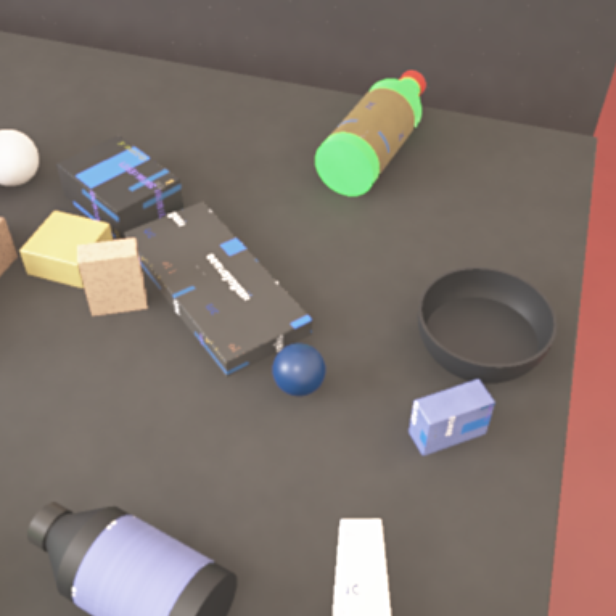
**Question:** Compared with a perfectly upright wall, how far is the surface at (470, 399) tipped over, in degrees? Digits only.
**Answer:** 88

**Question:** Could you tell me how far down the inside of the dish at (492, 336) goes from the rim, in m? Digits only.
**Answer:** 0.03

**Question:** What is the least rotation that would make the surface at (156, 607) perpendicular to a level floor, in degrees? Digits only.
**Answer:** 59

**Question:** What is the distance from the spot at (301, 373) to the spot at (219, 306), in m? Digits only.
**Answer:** 0.11

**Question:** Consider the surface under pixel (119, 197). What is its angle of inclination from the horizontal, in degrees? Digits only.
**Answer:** 0

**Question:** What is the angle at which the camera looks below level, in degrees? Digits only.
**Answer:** 46

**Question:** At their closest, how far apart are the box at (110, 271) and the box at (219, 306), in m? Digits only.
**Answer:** 0.01

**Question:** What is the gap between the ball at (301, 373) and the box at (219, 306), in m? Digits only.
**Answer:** 0.02

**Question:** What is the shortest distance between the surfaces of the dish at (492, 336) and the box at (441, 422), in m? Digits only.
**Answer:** 0.02

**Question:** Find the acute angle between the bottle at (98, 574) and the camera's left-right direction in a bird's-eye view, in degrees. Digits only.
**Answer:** 30

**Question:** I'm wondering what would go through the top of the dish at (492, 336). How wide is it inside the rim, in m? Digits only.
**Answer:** 0.11

